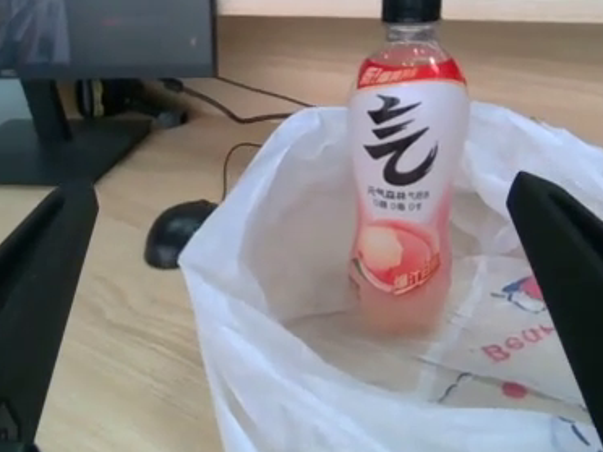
Q: How much larger is the depth of the surface at <313, 36> than that of the surface at <349, 425>? Report lengths in millimetres. Tell me briefly.
A: Just about 376mm.
Q: From the camera's viewpoint, is the surface at <574, 439> closer in than the bottle at <407, 166>? Answer yes or no.
A: yes
Q: Estimate the distance from the camera to the surface at <297, 63>. Report lengths in millimetres. Tell me briefly.
A: Depth: 645mm.
Q: Work out how far the surface at <235, 392> is from the camera's viewpoint. Report lengths in millimetres. Tell me briefly.
A: Its depth is about 251mm.
Q: Could you work out the distance between the surface at <574, 439> and the bottle at <407, 166>? Report lengths in millimetres. Tell me briefly.
A: About 149mm.
Q: What's the distance to the surface at <558, 397> from the camera position? Report lengths in millimetres. Tell me briefly.
A: 309mm from the camera.
Q: What's the camera's distance to the surface at <383, 308>? Report lengths in millimetres. Tell me briefly.
A: Looks like 341mm.
